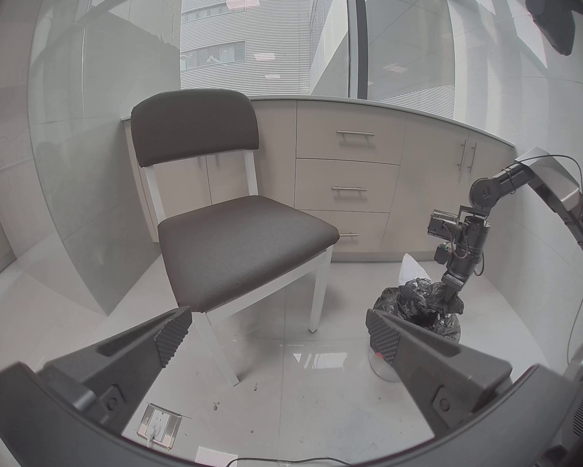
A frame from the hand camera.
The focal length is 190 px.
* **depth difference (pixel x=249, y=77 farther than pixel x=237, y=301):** 23.9 inches
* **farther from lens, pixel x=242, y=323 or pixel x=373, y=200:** Pixel x=373, y=200
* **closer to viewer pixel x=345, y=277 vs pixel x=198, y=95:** Pixel x=198, y=95
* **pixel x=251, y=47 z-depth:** 32.3 inches
